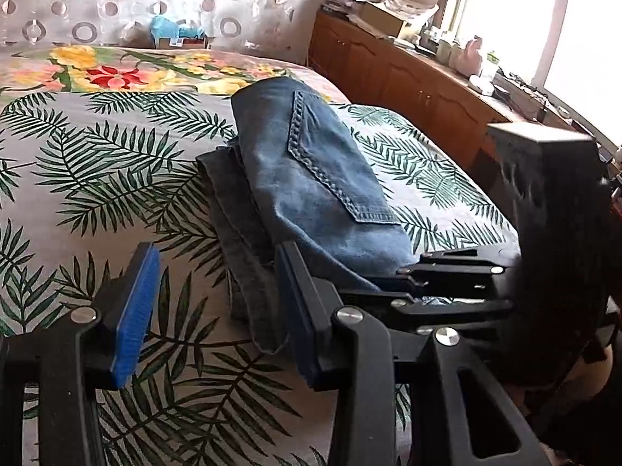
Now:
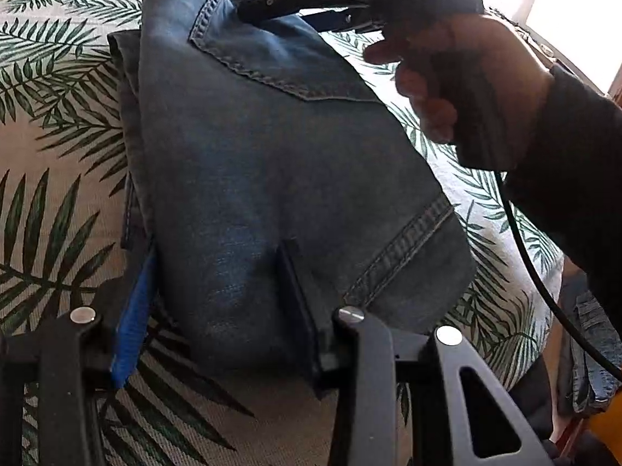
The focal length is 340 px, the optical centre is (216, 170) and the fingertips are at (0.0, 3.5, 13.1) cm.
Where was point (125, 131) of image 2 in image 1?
[222, 243]
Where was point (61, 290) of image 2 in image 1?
[187, 346]
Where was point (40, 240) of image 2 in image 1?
[169, 314]
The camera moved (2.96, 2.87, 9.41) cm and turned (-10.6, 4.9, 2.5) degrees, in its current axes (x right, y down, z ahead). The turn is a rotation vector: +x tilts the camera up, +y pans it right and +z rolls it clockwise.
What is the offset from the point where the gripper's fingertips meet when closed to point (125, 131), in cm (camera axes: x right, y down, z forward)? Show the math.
In image 1: (222, 243)
Lens distortion: small
Without the rotation = (222, 243) rotated by (10.6, -4.9, -2.5) degrees = (195, 179)
Shift in x = 195 − 125 = 70 px
Pixels from centre = 195 − 216 = -21 px
Depth = (focal length × move right − pixels from centre × move ahead) / shift = (340 × 2.96 − (-21) × 9.41) / 70 = (1006.4 − (-197.61)) / 70 = 1204.01 / 70 = 17.2 cm
Right of the camera ≈ -4.8 cm
Down from the camera ≈ -2.0 cm
Offset = (right, down, depth) − fingertips = (-4.8, -2.0, 17.2) − (0.0, 3.5, 13.1) = (-4.8, -5.5, 4.1) cm
Between the fingers? no
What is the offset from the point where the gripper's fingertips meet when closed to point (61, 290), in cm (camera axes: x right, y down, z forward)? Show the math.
In image 1: (187, 346)
Lens distortion: too large to triangulate
Estimated depth ≈ 11.9 cm
Right of the camera ≈ -6.2 cm
Down from the camera ≈ 4.8 cm
Offset = (right, down, depth) − fingertips = (-6.2, 4.8, 11.9) − (0.0, 3.5, 13.1) = (-6.2, 1.3, -1.2) cm
Between the fingers? no
